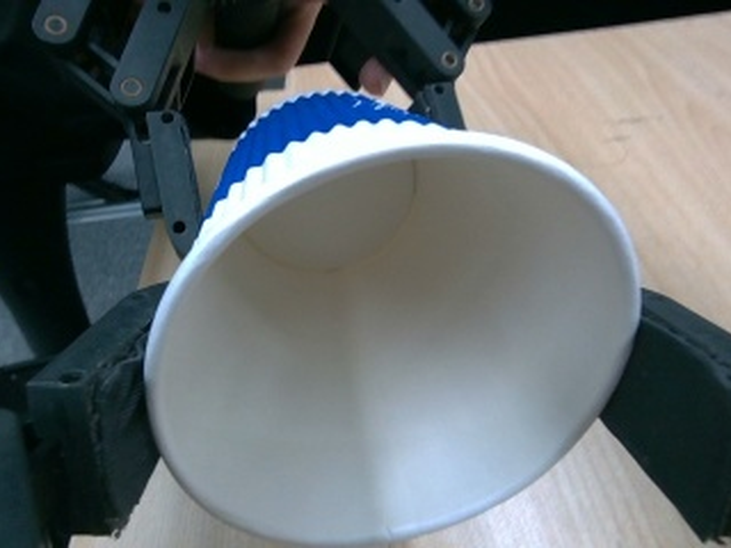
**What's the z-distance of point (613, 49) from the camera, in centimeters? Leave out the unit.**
41.7

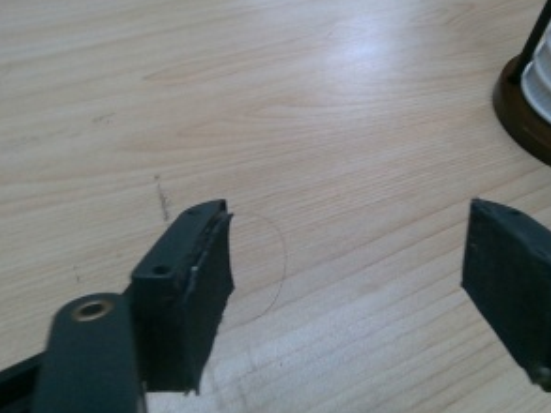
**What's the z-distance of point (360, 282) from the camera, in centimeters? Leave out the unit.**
18.0

